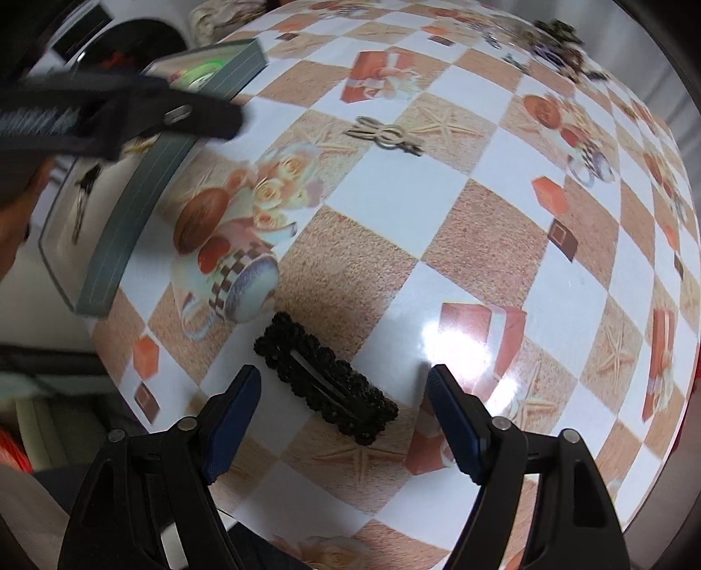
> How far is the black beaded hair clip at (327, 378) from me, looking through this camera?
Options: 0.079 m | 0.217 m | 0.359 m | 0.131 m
0.131 m
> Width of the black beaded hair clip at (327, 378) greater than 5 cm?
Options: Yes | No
No
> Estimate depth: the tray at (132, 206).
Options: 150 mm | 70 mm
150 mm
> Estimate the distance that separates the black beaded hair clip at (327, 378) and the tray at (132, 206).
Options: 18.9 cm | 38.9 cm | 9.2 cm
18.9 cm
